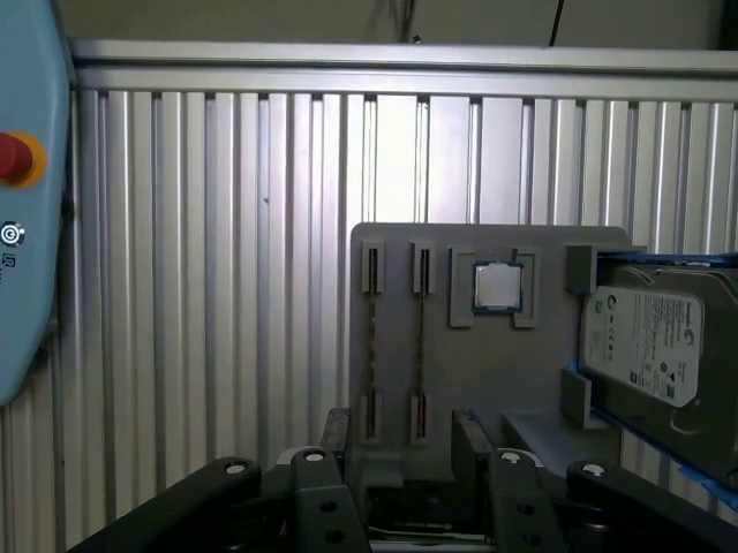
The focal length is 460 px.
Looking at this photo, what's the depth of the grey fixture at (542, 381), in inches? 13.5
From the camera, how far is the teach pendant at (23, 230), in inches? 11.8
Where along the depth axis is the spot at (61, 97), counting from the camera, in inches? 11.8
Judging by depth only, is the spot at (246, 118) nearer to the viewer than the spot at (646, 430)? No.
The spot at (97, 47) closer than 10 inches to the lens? No.
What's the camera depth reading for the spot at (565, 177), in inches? 13.4
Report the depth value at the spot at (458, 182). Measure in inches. 13.3
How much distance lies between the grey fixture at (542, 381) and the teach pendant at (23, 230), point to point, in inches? 14.9
